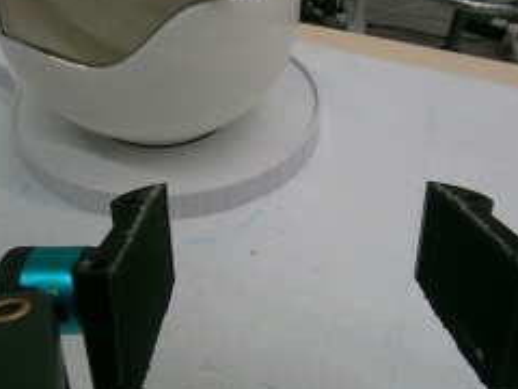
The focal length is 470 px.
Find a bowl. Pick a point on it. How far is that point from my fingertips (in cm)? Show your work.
Where the fingertips would meet: pixel (295, 271), depth ≈ 11.2 cm
Bowl: pixel (150, 59), depth ≈ 16.9 cm
Ahead = object depth - fingertip depth = 16.9 - 11.2 = 5.7 cm
Right of the fingertips ≈ -4.8 cm
Down from the fingertips ≈ -7.3 cm
Distance = sqrt(ahead^2 + right^2 + down^2) = sqrt(5.7^2 + (-4.8)^2 + (-7.3)^2) = 10.4 cm
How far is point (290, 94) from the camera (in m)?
0.270
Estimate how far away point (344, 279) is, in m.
0.197
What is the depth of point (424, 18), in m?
1.881
